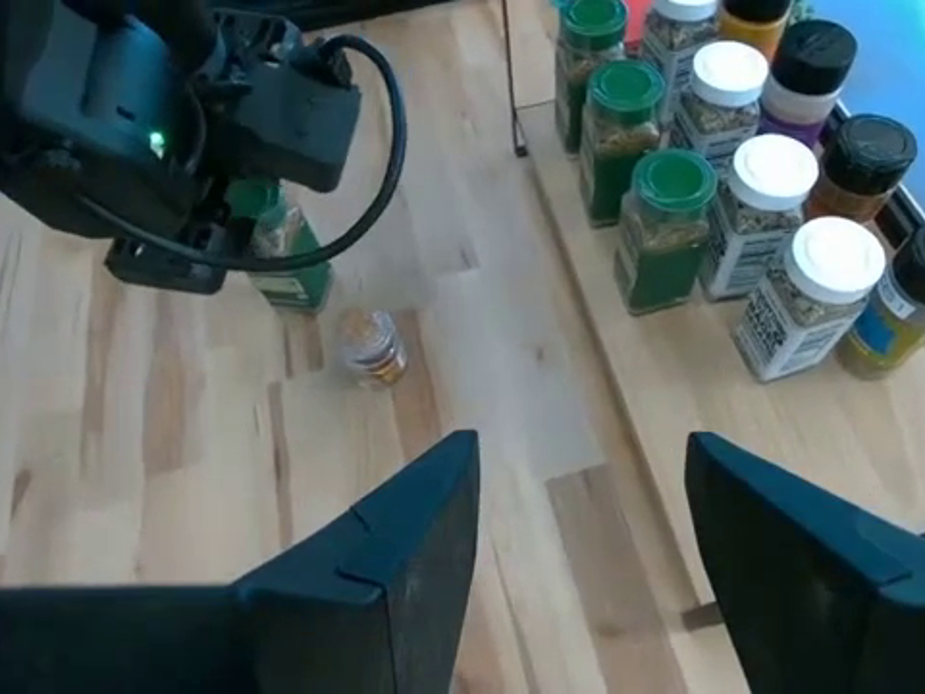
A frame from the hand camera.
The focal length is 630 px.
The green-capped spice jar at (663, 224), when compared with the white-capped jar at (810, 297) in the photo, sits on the left.
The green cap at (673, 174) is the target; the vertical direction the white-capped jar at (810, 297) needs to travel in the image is up.
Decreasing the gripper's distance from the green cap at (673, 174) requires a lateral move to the right.
